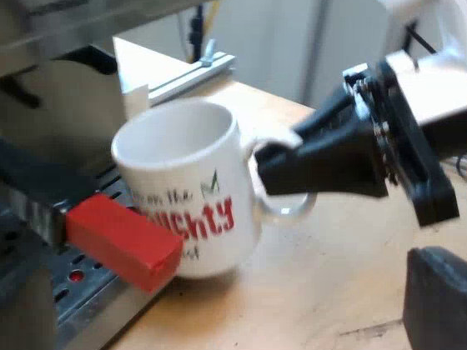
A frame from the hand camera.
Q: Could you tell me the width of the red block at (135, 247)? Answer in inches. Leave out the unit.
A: 0.9
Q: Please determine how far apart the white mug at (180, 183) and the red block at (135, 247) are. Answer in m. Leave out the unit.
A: 0.103
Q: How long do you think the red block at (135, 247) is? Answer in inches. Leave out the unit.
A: 1.9
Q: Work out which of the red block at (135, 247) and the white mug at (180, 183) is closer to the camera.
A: red block
